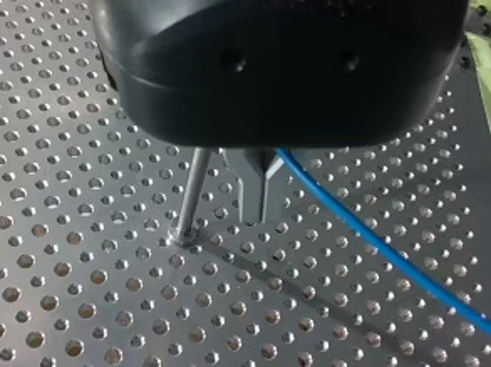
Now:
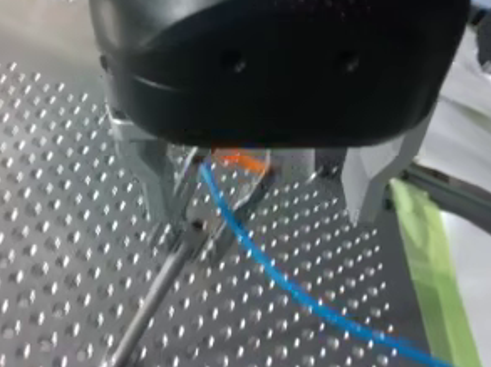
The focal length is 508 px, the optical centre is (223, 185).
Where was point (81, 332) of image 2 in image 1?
[148, 210]
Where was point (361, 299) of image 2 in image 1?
[430, 162]
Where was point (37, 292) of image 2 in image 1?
[106, 178]
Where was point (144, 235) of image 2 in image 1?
hidden
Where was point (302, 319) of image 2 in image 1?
[365, 185]
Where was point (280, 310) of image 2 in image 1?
[341, 179]
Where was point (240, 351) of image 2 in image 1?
[300, 218]
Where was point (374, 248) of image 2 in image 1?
[448, 111]
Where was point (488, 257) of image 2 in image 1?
out of view
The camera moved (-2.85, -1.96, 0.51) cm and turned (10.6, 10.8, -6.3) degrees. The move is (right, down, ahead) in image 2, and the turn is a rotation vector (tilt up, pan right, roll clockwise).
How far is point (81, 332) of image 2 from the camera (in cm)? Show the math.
Match in image 1: (148, 210)
Lens distortion: small
With the camera's turn undone = (148, 210) rotated by (-10.6, -10.8, 6.3) degrees = (35, 295)
Shift in x = 35 - 81 = -46 px
Pixels from centre = 35 - 223 = -188 px
Depth = (focal length · move right - pixels from centre · move ahead) / shift = (508 · (-2.85) - (-188) · 0.51) / (-46) = (-1447.8 - (-95.88)) / (-46) = -1351.92 / (-46) = 29.4 cm
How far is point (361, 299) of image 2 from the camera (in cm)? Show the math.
Match in image 1: (430, 162)
Lens distortion: small
With the camera's turn undone = (430, 162) rotated by (-10.6, -10.8, 6.3) degrees = (323, 272)
Shift in x = 323 - 361 = -38 px
Pixels from centre = 323 - 223 = 100 px
Depth = (focal length · move right - pixels from centre · move ahead) / shift = (508 · (-2.85) - 100 · 0.51) / (-38) = (-1447.8 - 51) / (-38) = -1498.8 / (-38) = 39.4 cm
